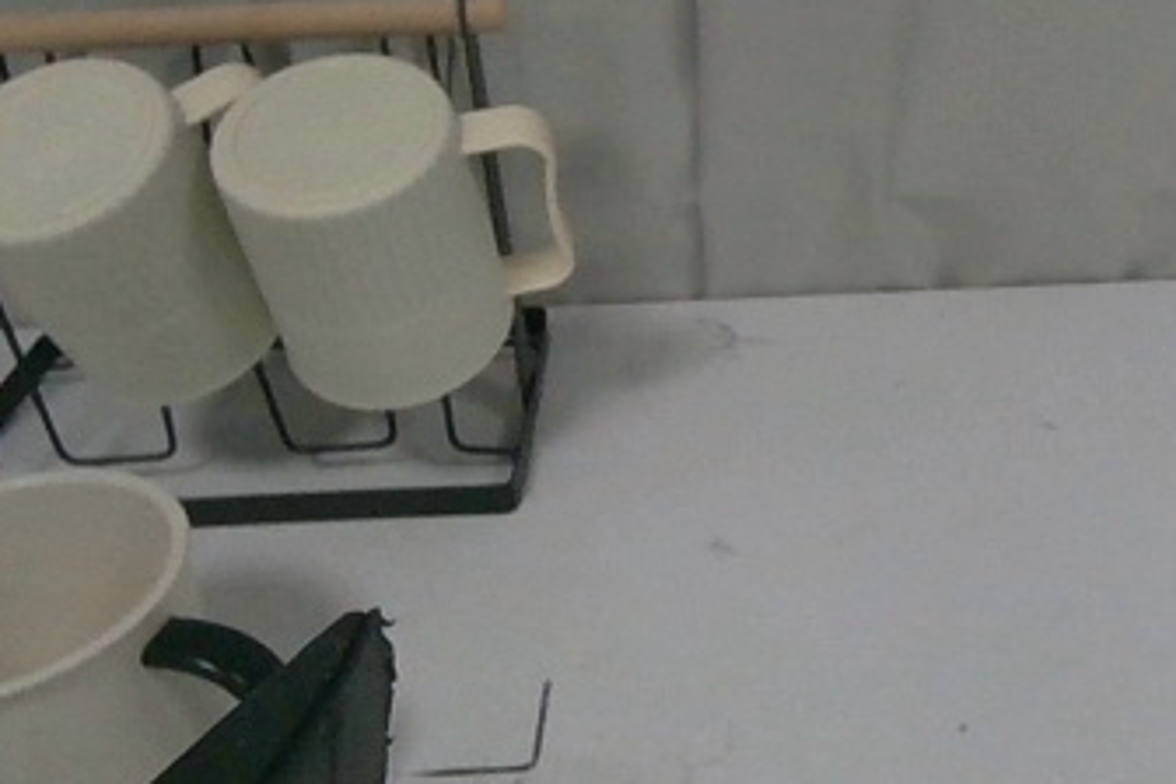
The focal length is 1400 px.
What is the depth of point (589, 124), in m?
0.59
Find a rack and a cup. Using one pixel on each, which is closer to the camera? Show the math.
Rack: at (449, 19), depth ≈ 47.9 cm
Cup: at (341, 159), depth ≈ 42.3 cm
Comparison: 42.3 < 47.9
Closer to the camera: cup
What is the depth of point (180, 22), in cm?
47.6
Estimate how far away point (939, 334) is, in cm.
62.7
